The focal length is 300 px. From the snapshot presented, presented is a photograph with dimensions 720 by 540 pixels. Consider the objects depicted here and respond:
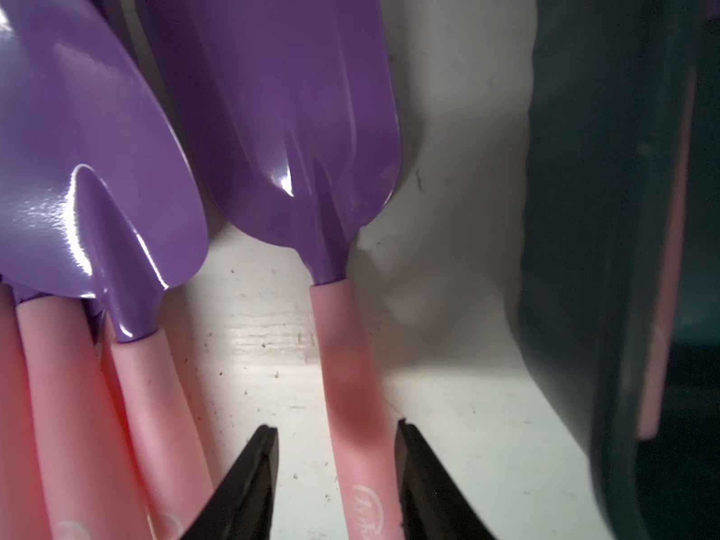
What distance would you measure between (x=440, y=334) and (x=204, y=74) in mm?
123

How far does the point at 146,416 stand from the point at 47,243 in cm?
6.3

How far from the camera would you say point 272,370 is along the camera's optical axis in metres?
0.132

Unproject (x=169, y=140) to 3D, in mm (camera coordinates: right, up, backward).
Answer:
(-53, 33, -79)

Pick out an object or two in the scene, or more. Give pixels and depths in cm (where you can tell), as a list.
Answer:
- dark teal storage box (602, 234)
- outermost purple shovel (344, 364): 10.8 cm

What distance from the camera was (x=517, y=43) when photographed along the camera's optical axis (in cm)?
10.4

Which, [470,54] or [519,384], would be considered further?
[519,384]

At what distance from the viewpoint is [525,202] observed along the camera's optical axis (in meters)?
0.116

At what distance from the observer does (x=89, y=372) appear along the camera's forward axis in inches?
3.89

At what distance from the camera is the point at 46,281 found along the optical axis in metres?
0.093

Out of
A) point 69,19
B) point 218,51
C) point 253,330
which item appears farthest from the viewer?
point 253,330

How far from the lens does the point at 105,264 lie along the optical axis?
3.73 inches

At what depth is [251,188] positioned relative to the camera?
106 mm

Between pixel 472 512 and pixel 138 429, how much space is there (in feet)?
0.358

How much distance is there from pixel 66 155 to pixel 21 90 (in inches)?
0.63

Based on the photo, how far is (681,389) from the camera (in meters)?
0.129

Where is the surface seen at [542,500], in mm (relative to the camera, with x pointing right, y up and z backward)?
(82, -97, -145)

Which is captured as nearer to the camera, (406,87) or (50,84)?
(50,84)
